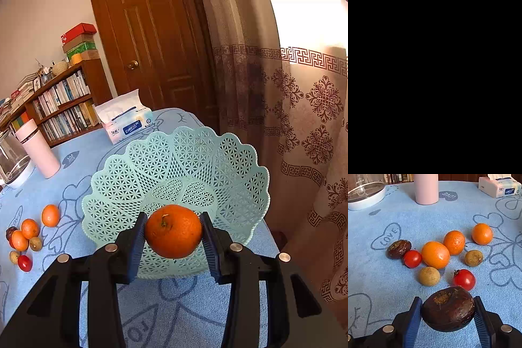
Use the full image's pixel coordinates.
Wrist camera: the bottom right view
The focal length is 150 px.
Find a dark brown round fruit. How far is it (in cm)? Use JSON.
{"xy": [448, 309], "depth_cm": 9.7}
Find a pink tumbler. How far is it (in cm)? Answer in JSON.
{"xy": [424, 175], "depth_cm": 31.7}
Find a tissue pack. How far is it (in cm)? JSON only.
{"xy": [500, 187], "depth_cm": 39.4}
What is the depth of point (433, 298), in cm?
10.9
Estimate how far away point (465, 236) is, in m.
0.28
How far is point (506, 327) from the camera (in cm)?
7.4
